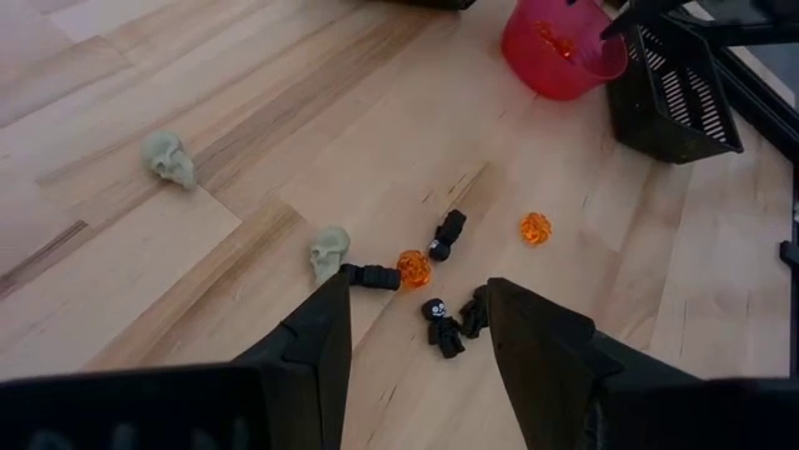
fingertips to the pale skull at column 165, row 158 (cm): 17.2
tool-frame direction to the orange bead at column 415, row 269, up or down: down
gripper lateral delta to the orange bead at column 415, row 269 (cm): 0.3 left
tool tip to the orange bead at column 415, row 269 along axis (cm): 12.4
